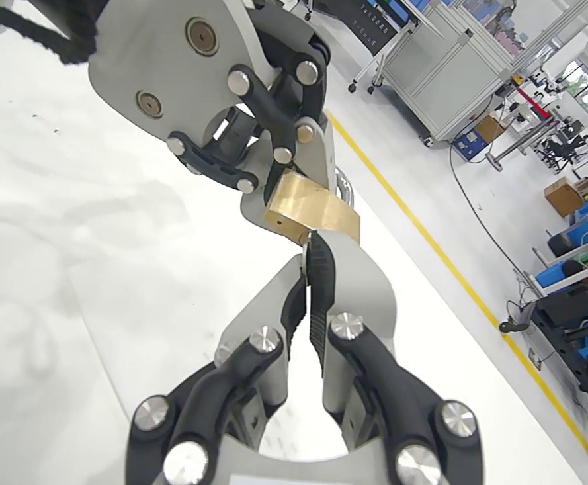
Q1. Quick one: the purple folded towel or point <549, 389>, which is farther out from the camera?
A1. I don't see any purple folded towel in this image.

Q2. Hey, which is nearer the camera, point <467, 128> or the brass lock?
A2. the brass lock

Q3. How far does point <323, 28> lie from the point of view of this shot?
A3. Estimated at 325.4 centimeters.

